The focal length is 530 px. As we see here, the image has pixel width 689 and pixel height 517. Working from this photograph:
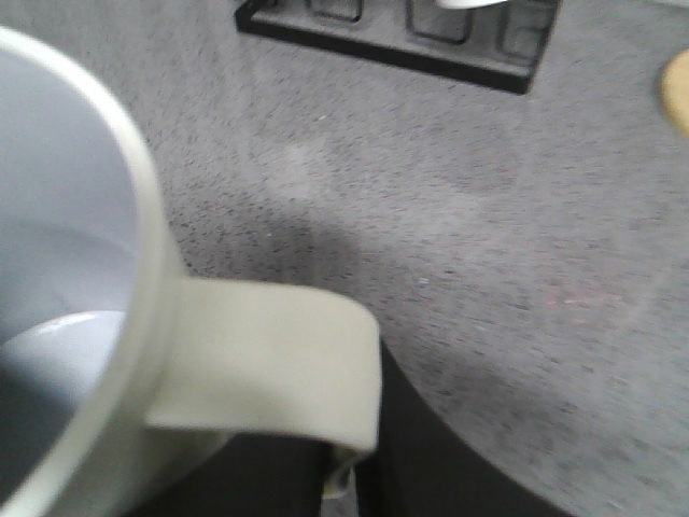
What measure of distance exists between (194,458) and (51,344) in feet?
0.263

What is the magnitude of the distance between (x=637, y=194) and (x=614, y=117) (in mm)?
68

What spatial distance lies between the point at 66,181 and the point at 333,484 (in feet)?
0.277

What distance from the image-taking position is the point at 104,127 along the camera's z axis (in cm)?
8.7

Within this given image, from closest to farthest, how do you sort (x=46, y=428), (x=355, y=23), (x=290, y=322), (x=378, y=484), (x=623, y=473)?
(x=378, y=484) → (x=290, y=322) → (x=46, y=428) → (x=623, y=473) → (x=355, y=23)

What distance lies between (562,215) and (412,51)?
0.170 meters

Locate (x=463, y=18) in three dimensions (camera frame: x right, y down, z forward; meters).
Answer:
(0.093, -0.172, 0.405)

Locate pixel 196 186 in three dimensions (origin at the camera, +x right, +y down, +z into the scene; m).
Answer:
(-0.085, -0.035, 0.313)

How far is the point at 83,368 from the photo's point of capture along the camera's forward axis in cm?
14.9

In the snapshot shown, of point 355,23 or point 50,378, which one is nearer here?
point 50,378

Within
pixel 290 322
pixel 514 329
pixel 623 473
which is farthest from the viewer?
pixel 514 329

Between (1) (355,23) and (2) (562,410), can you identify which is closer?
(2) (562,410)

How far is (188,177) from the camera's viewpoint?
0.317m

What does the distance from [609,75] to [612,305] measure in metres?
0.192

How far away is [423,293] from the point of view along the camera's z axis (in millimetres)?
265

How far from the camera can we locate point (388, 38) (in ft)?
1.294

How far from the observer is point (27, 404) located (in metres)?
0.144

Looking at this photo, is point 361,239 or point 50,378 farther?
point 361,239

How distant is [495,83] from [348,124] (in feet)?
0.354

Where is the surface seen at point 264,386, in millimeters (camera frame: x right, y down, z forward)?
(-12, 21, 80)

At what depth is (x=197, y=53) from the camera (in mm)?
388

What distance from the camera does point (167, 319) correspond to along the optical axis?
0.253ft

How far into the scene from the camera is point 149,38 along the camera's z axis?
1.306 ft
